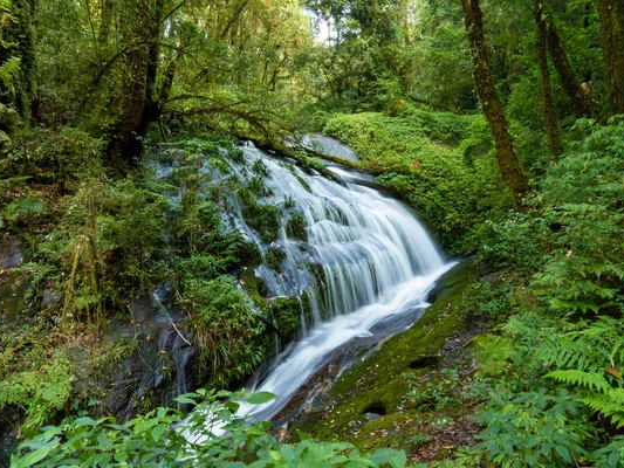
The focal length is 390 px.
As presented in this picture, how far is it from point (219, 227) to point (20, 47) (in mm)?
3927

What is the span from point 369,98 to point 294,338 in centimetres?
1753

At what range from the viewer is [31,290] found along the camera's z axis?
4.75 m

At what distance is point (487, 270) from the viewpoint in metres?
6.73

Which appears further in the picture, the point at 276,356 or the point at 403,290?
the point at 403,290

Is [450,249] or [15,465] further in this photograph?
[450,249]

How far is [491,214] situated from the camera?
8389 mm

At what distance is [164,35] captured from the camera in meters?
7.02

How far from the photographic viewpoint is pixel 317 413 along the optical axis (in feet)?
14.5

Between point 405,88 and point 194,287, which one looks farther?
point 405,88

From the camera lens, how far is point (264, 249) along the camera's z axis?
6.88 m

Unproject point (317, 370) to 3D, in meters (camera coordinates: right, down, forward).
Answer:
(0.08, 1.92, 5.47)

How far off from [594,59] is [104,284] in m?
10.7

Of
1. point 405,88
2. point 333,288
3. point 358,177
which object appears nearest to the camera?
point 333,288

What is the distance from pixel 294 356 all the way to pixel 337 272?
212 cm

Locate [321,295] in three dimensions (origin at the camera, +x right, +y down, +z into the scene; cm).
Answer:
(16, 111, 701)

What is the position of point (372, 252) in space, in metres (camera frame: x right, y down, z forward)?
(1.36, 0.41, 8.76)

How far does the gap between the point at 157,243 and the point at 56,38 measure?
12.9 feet

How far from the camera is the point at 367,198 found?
1122 centimetres

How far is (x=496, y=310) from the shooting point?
4805mm

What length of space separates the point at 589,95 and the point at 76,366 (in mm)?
10131

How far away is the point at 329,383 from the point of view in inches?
200

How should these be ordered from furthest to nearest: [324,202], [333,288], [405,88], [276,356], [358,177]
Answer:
[405,88], [358,177], [324,202], [333,288], [276,356]
